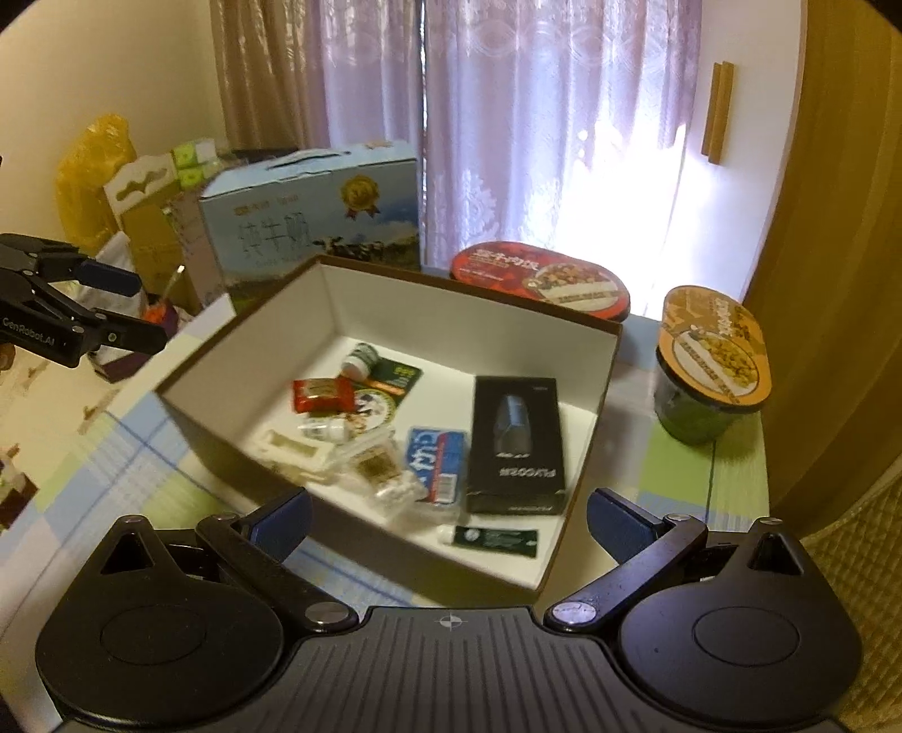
Input: I need the width of the black carton. In millimeters, please. Answer in JSON.
Output: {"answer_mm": 75}
Input: Guess how far the black carton is from the lens. In millimeters, please. Answer in JSON.
Output: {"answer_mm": 318}
